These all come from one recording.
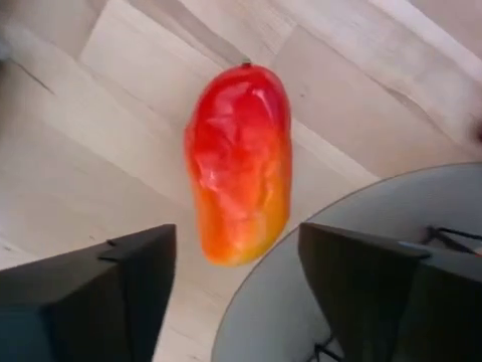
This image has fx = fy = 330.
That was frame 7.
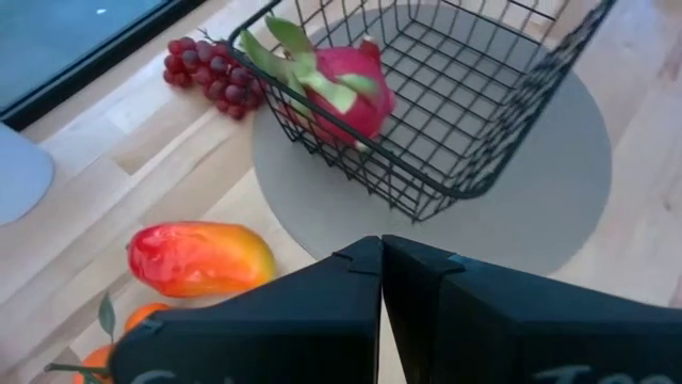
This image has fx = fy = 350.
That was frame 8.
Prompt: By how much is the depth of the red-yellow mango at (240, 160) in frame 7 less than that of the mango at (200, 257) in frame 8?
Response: 9.4 cm.

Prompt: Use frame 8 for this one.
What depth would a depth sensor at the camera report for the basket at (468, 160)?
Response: About 36.2 cm.

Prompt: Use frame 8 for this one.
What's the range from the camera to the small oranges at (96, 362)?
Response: About 25.0 cm.

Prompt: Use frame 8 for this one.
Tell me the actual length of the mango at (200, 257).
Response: About 11.3 cm.

